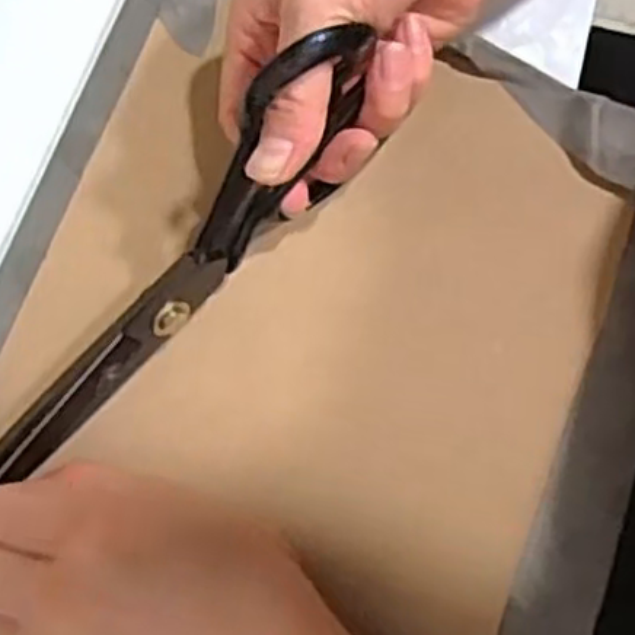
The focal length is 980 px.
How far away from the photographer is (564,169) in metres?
0.404

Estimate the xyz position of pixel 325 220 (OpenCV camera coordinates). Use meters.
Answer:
(0.003, -0.040, 0.400)

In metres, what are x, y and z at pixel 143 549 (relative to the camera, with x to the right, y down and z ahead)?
(-0.053, 0.070, 0.308)

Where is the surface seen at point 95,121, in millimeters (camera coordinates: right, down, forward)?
(-94, -83, 409)

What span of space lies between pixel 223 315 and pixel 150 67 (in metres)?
0.114

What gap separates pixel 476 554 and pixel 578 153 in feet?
0.540

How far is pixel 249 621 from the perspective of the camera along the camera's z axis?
315 mm

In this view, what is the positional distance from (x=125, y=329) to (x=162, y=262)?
42 millimetres

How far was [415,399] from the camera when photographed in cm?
39.0

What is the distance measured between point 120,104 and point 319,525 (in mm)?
189

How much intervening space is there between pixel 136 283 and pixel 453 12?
6.35 inches

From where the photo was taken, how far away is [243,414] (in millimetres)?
384

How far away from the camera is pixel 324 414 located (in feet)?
1.272

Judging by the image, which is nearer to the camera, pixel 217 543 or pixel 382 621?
pixel 217 543

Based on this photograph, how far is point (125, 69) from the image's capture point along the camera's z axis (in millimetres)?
415

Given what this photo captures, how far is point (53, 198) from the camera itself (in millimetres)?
399

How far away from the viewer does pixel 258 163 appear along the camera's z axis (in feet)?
1.061

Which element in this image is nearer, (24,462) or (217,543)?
(217,543)

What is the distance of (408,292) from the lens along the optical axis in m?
0.397

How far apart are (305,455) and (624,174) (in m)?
0.173
